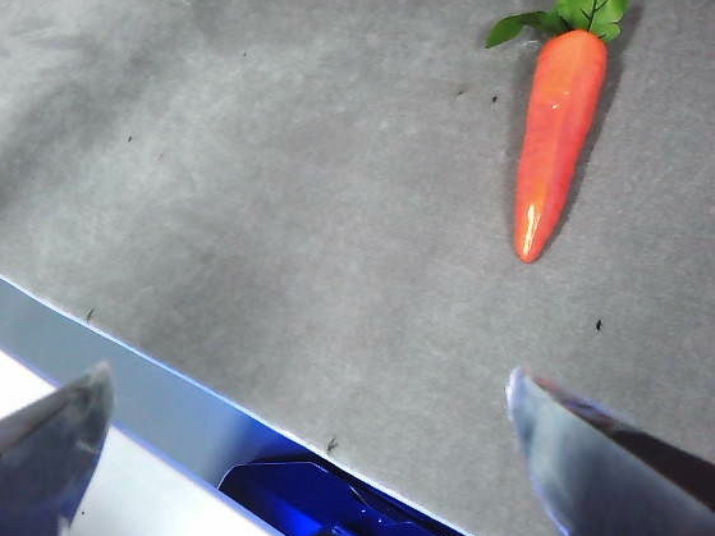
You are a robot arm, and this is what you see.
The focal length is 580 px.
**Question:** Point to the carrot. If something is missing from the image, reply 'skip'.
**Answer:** column 557, row 133

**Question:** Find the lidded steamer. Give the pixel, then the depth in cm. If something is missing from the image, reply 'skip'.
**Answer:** skip

